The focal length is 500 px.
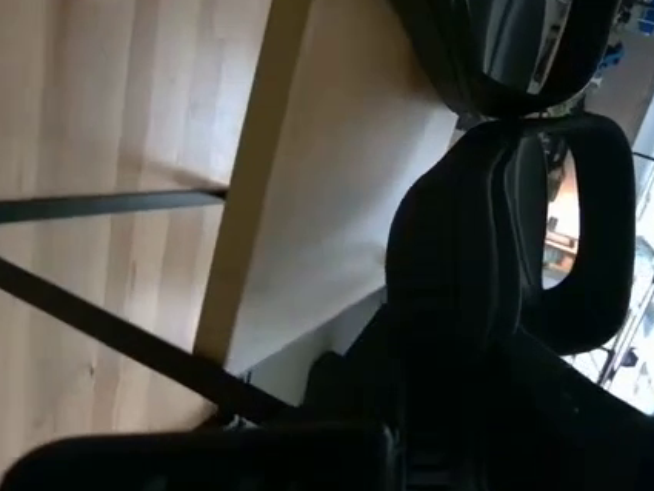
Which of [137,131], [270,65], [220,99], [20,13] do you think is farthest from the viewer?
[220,99]

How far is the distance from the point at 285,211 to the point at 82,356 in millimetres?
226

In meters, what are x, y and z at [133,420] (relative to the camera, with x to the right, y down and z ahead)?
(-0.141, 0.130, 0.392)

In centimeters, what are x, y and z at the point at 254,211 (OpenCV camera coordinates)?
(-1.9, -0.9, 14.4)

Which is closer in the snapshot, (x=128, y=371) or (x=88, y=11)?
(x=88, y=11)

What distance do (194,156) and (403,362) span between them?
11.41 inches

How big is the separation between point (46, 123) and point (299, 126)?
0.521 feet

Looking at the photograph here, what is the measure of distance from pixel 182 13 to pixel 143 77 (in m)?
0.04

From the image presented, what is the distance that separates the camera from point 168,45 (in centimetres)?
28.8

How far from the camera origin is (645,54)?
3.29m

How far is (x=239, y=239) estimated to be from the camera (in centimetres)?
14.7

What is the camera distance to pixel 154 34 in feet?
0.91

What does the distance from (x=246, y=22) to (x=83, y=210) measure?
0.16 m

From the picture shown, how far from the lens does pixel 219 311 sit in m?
0.16

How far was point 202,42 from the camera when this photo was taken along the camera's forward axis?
1.011 feet

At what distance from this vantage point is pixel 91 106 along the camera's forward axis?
26.2 cm

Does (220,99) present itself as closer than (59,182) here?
No

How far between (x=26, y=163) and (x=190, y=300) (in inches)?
6.89

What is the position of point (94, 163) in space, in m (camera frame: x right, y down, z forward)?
(-0.118, -0.042, 0.276)

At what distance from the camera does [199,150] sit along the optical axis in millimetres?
343

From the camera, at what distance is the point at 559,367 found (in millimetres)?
71

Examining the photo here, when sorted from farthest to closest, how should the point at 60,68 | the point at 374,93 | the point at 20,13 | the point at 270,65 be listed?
the point at 60,68 > the point at 20,13 > the point at 374,93 > the point at 270,65

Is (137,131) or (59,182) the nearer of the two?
(59,182)
